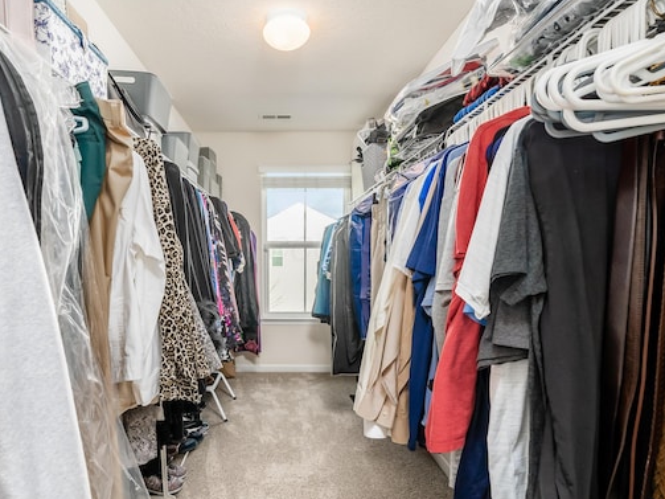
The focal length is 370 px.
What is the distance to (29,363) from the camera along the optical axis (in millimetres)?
462

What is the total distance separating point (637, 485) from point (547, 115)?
1.97ft

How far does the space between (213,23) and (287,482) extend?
2363 mm

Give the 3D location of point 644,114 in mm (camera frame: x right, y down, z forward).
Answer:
(433, -187, 489)

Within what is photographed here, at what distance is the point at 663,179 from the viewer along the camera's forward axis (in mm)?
563

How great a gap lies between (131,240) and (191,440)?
157 centimetres

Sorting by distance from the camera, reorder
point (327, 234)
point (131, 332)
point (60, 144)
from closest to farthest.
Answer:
1. point (60, 144)
2. point (131, 332)
3. point (327, 234)

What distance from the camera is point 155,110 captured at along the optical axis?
5.89ft

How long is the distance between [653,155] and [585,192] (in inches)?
4.3

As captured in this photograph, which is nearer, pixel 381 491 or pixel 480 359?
pixel 480 359

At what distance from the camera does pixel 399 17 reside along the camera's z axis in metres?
1.92

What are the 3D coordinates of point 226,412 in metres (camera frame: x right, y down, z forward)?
(-0.74, 1.15, 2.65)

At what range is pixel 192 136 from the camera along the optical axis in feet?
7.95

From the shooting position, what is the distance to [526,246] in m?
0.61

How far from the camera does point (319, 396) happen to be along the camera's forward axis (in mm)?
2944

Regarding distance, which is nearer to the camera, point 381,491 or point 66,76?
point 66,76

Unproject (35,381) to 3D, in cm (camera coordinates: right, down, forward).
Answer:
(-35, 16, 46)

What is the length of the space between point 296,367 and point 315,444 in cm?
148

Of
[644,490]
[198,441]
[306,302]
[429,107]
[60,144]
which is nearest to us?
[644,490]

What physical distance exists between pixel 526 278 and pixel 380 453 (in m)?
1.77

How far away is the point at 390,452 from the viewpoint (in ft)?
6.61

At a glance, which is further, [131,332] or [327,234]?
[327,234]

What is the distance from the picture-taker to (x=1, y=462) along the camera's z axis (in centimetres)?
43
